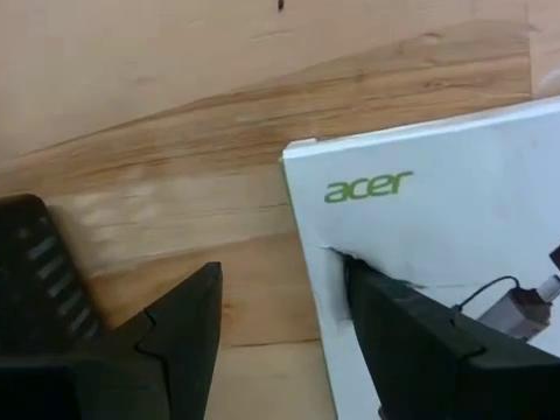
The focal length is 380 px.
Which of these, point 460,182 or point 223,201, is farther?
point 223,201

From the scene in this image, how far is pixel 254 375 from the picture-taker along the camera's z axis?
152mm

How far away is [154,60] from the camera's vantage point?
114 mm

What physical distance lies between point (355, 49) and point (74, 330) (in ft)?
0.424

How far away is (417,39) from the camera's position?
10.7cm

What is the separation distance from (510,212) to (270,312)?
0.084m

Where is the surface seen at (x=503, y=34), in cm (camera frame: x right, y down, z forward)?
(5.9, -4.7, 10.5)

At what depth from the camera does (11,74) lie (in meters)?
0.120

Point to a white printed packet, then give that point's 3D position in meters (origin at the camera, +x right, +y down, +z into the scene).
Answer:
[460,244], at (0.049, 0.009, 0.106)

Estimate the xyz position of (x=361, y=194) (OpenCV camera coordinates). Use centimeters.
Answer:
(2.2, -0.4, 10.3)

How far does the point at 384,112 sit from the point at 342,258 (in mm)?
45

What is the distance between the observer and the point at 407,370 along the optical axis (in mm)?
76

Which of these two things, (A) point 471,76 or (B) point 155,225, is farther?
(B) point 155,225

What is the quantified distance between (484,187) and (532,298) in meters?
0.037

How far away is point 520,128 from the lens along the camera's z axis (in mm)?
95

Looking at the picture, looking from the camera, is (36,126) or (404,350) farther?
(36,126)

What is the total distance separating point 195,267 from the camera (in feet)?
0.453

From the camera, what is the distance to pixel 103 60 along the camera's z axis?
116 millimetres
